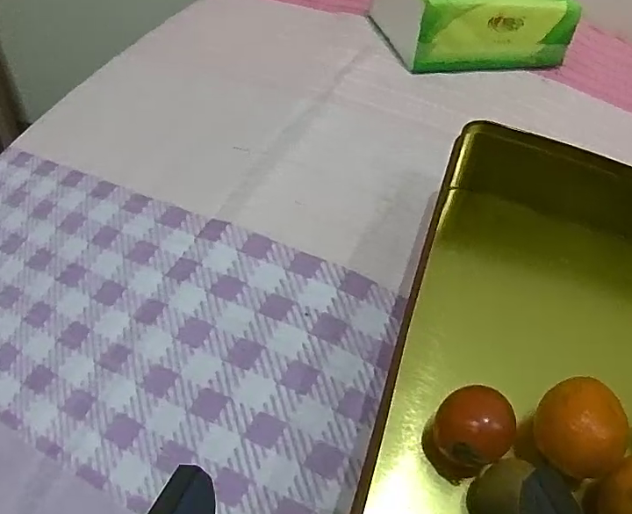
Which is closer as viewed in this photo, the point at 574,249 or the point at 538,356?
the point at 538,356

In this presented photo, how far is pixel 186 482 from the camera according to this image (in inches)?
3.90

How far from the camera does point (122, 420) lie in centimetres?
20.2

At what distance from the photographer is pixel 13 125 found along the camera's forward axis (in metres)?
0.989

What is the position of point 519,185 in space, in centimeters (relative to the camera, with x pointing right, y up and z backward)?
(10.5, 3.9, -26.8)

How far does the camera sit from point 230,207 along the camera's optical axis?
273 mm

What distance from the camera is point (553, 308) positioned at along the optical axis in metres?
0.236

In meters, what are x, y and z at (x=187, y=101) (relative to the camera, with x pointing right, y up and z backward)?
(-0.083, 0.101, -0.334)

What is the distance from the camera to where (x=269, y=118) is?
322 mm

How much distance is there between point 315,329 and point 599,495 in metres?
0.136

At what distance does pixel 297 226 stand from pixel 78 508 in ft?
0.534

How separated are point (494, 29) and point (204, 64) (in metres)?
0.203

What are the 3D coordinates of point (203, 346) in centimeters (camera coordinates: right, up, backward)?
(-4.8, -3.7, -22.4)

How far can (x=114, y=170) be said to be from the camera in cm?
29.3

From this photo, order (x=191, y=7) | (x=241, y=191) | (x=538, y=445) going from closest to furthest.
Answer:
(x=538, y=445), (x=241, y=191), (x=191, y=7)

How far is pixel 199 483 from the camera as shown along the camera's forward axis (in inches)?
4.05

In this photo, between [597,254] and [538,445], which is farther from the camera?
[597,254]

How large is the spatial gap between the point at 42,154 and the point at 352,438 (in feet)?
0.833

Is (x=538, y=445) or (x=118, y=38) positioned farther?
(x=118, y=38)

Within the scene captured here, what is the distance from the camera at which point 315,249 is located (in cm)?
25.6

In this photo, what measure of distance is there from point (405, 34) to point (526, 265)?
197 mm

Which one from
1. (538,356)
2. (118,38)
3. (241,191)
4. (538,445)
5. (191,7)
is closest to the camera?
(538,445)

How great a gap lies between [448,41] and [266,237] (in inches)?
7.79
